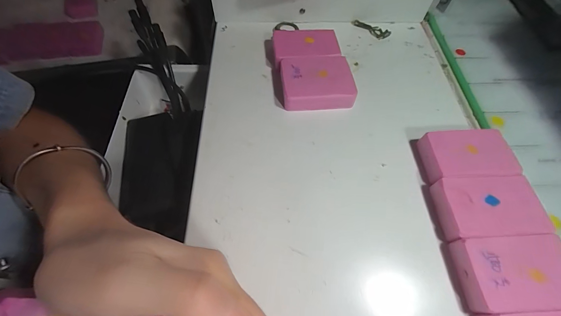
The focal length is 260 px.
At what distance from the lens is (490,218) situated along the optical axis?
0.615 ft

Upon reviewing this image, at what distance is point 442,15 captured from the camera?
32.4cm

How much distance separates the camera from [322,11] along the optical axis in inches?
12.21

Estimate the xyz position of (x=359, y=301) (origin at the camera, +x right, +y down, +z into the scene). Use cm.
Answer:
(19.3, 35.1, 64.4)

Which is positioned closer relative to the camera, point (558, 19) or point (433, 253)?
point (558, 19)

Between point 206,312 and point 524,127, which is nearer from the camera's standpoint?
point 206,312

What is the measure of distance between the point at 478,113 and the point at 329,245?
50.6 cm

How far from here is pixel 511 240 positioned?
0.588 ft

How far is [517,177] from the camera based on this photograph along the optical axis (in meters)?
0.20

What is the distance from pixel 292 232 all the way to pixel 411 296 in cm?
31.0

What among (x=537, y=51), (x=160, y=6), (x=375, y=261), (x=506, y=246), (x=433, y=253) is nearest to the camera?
(x=506, y=246)

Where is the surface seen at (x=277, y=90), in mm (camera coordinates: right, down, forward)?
(-3, -71, 273)

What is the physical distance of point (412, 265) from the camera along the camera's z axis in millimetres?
602

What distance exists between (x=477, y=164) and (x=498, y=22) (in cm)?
23.4

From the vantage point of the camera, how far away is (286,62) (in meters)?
0.26

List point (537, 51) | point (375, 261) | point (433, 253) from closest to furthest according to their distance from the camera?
point (537, 51) → point (433, 253) → point (375, 261)

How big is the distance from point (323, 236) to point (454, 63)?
1.659 feet

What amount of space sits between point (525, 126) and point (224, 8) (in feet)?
1.09

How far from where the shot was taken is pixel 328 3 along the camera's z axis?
0.30 meters

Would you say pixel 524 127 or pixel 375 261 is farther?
pixel 375 261

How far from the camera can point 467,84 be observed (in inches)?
10.79

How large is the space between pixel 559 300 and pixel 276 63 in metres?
0.28

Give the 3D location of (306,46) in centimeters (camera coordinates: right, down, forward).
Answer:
(2.7, -11.6, 27.3)
